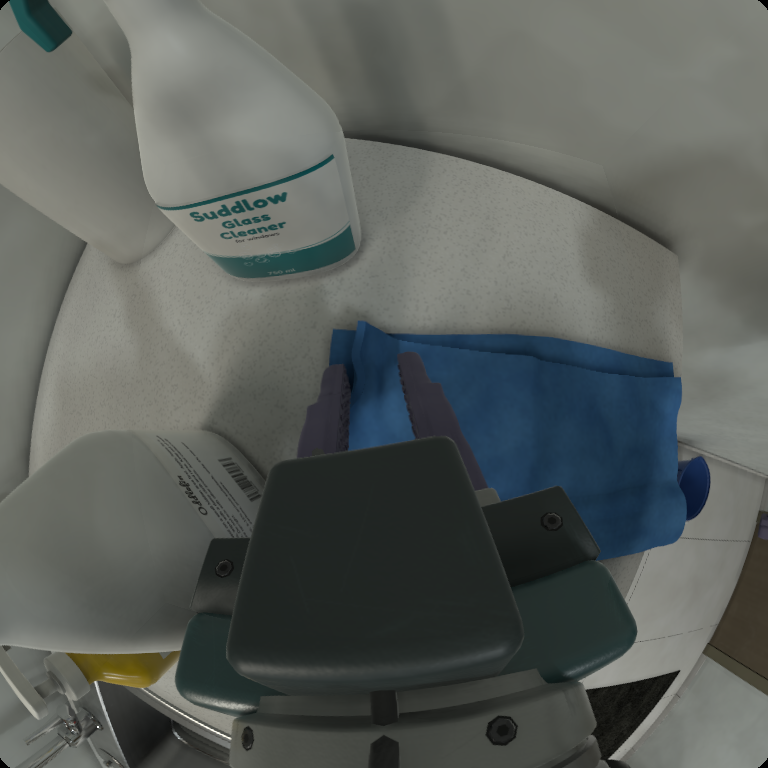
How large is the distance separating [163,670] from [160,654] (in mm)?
14

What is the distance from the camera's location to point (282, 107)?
0.09 metres

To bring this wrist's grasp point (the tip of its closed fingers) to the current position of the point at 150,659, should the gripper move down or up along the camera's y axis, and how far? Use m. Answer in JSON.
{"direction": "down", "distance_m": 0.183}

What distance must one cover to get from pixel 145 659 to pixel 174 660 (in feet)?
0.10

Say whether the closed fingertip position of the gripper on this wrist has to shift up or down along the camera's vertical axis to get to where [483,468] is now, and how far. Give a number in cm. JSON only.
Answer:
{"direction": "down", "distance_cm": 5.7}

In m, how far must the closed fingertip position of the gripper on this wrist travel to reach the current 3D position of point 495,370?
0.08

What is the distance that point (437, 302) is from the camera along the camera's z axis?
0.684 feet

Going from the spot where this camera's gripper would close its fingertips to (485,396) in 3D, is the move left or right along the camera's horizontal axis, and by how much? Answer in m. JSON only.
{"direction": "right", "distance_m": 0.068}

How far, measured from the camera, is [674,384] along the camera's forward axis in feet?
0.59

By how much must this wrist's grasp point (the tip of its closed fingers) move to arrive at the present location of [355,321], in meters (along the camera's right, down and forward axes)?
(-0.013, -0.035, 0.040)

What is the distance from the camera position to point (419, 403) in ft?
0.39

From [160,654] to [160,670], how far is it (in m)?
0.01

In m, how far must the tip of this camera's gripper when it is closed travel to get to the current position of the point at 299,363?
0.06

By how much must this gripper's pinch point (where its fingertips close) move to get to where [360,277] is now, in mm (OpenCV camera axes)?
(-10, -67, 44)

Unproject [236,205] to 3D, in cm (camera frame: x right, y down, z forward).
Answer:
(-6.9, -8.3, 12.4)

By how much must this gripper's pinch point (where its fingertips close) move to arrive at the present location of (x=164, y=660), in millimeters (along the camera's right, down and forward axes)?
(-142, 192, -45)

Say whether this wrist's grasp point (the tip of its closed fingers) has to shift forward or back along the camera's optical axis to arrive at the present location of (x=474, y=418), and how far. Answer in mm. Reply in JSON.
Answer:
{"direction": "forward", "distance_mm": 23}

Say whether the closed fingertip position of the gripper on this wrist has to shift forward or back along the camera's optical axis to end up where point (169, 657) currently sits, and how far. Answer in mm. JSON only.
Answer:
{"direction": "back", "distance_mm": 39}

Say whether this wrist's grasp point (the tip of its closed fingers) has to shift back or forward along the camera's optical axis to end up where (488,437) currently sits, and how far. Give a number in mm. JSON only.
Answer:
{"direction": "forward", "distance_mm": 21}

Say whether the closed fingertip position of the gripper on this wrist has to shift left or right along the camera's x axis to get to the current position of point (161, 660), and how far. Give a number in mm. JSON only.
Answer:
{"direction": "left", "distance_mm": 142}
